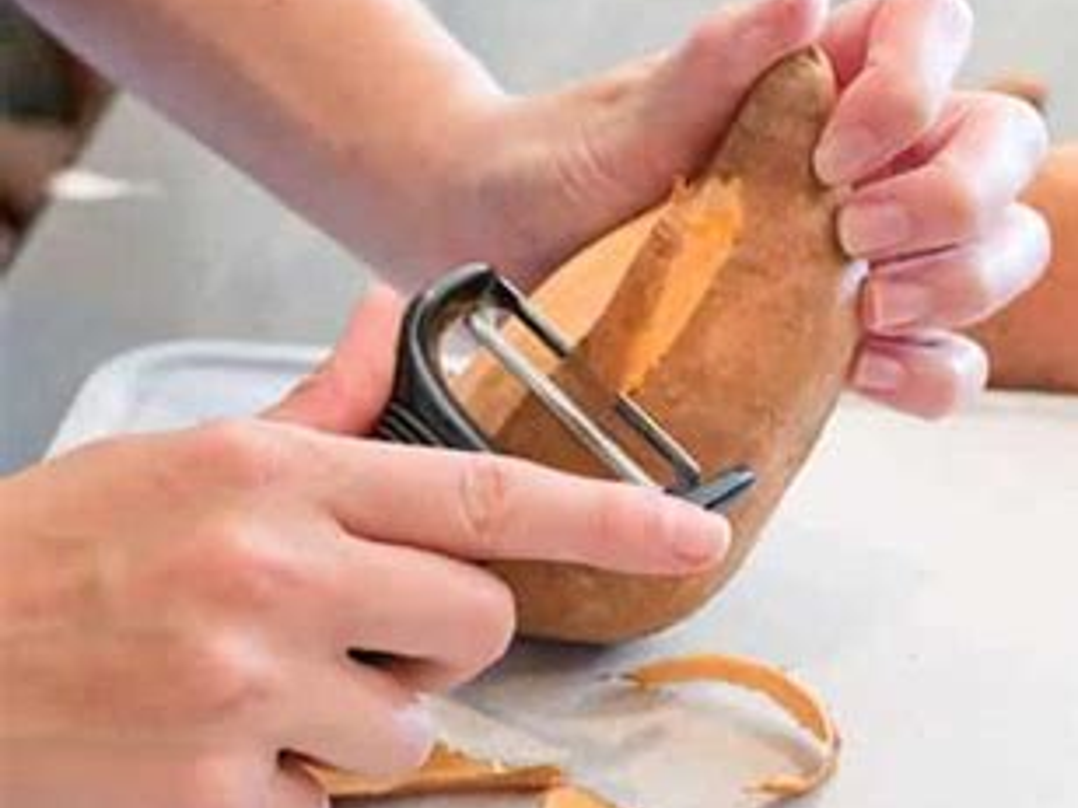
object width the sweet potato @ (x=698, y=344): 2.7 inches
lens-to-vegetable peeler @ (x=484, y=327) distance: 40.0 inches
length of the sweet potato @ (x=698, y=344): 5.5 inches
